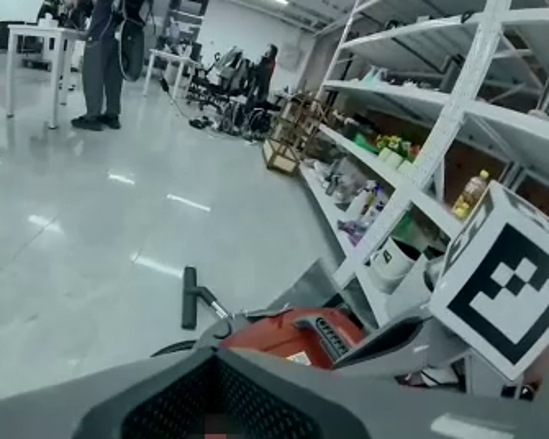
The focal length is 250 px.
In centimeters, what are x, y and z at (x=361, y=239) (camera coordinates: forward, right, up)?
(125.5, 43.5, -9.9)

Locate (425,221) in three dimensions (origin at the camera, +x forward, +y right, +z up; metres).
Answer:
(1.508, 0.940, -0.009)

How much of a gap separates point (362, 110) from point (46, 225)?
10.321ft

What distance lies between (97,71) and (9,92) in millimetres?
778

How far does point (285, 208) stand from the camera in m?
1.866

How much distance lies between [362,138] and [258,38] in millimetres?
4902

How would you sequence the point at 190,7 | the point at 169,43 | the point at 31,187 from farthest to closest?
the point at 190,7
the point at 169,43
the point at 31,187

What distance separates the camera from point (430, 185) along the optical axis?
1148 mm

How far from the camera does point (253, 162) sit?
251.0 cm

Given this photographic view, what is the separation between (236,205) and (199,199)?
25.4 cm

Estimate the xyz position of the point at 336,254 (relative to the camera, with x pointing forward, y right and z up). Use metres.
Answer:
(1.606, 0.400, -0.221)

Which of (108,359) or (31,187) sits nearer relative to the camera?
(108,359)

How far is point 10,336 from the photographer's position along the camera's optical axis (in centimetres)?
37.9

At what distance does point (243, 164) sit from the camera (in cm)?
232.8

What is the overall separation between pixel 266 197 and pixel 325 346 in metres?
1.612

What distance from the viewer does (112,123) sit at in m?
1.825

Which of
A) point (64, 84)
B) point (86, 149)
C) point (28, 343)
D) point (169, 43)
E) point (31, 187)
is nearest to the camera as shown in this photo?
point (28, 343)

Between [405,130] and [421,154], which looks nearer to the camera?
[421,154]

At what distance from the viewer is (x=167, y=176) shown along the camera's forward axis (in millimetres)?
1504

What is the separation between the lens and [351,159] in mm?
2456

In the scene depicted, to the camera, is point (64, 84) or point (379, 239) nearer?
point (379, 239)

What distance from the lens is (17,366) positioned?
1.123 ft

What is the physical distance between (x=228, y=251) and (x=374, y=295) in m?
0.676
